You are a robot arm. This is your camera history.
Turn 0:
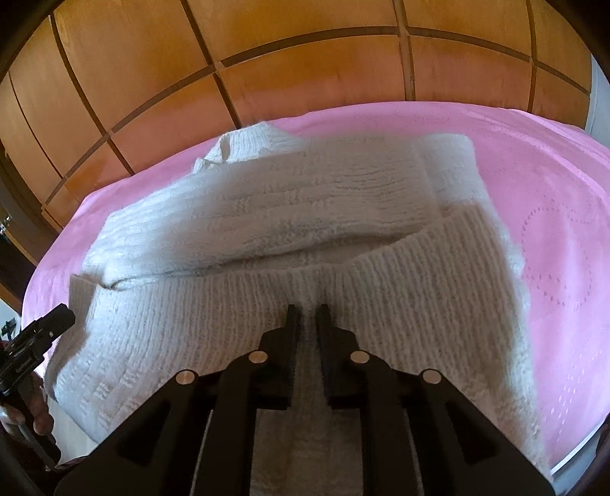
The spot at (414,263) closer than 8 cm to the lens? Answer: Nope.
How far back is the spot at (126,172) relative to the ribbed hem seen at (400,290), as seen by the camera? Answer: 41.4 cm.
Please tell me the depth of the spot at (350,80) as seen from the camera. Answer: 36.8 cm.
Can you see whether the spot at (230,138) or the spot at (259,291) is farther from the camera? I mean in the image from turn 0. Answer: The spot at (230,138) is further away.
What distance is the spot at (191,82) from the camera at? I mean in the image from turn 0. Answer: It's 35.9 cm away.
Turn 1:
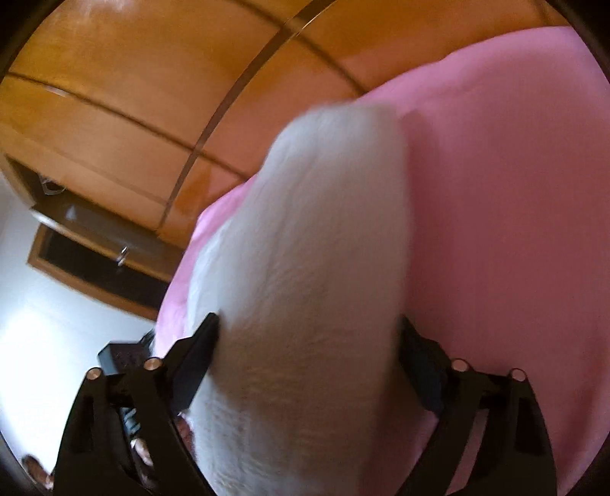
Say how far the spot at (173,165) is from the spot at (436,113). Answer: approx 60.6 cm
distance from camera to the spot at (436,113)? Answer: 16.8 cm or so.
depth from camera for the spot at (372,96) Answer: Roughly 27.3 cm.
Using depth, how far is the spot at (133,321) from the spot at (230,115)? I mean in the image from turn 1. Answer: Estimated: 208.5 cm.
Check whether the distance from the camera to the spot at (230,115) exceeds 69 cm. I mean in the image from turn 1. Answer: Nope.
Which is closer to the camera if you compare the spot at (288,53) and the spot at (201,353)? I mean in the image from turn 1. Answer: Going with the spot at (201,353).
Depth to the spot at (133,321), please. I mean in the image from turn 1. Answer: The depth is 165.1 cm.
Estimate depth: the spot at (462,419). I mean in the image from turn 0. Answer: Depth: 4.3 cm.
